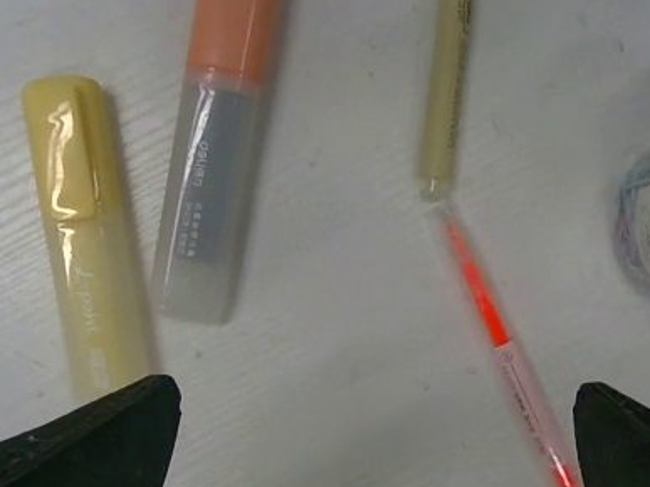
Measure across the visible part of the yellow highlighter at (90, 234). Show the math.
True size: about 2.3 cm
Edge pixels: (48, 243), (127, 228)
Size in pixels = sqrt((127 - 48)^2 + (243 - 228)^2) = 80 px
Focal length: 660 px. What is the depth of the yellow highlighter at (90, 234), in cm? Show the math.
Distance = focal length * true size / size in pixels = 660 * 2.3 / 80 = 19.0 cm
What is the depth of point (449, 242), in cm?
22.6
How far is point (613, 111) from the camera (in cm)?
23.3
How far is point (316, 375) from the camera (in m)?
0.222
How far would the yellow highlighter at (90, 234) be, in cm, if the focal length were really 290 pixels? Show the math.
Distance = focal length * true size / size in pixels = 290 * 2.3 / 80 = 8.3 cm
